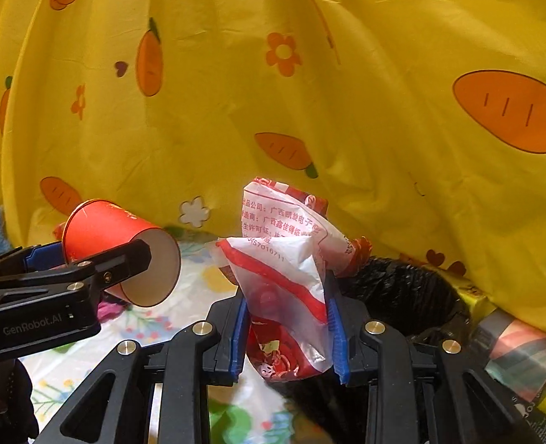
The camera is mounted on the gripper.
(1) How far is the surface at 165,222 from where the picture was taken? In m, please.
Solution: roughly 0.497m
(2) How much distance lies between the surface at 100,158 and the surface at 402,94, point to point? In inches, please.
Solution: roughly 20.9in
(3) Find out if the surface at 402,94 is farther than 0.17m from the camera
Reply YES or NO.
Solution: YES
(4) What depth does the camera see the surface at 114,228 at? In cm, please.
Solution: roughly 13.7cm
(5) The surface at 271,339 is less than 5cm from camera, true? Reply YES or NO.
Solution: NO
